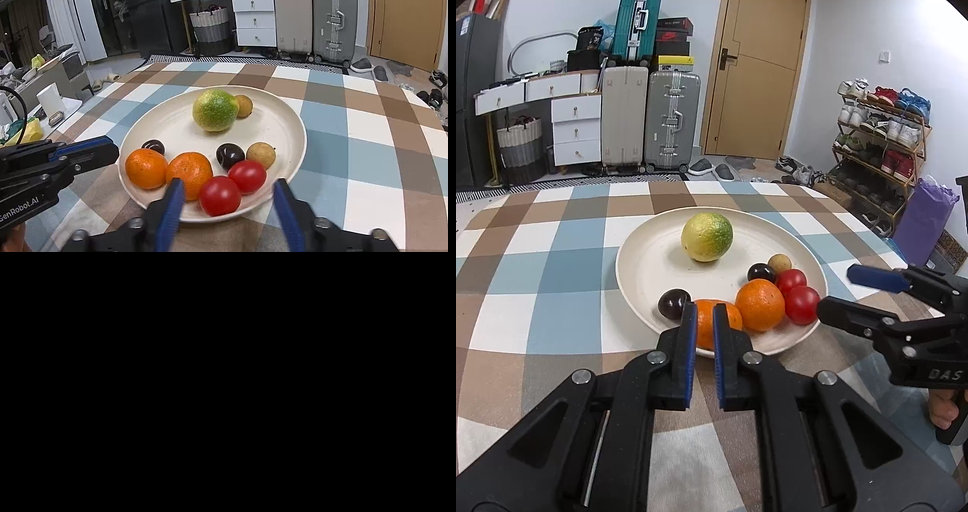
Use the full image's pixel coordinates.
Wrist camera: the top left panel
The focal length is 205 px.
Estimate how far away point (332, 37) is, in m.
1.277
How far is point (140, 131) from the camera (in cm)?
23.7
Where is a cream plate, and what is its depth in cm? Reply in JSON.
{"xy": [289, 119], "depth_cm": 22.2}
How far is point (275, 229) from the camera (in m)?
0.147
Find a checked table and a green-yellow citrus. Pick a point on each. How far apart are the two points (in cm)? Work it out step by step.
Checked table: pixel (369, 136), depth ≈ 20.8 cm
Green-yellow citrus: pixel (215, 110), depth ≈ 21.1 cm
Difference in the image plane ≈ 18.8 cm
Depth difference = 21.1 - 20.8 = 0.3 cm
Total distance = sqrt(difference in the image plane^2 + depth difference^2) = sqrt(18.8^2 + 0.3^2) = 18.8 cm
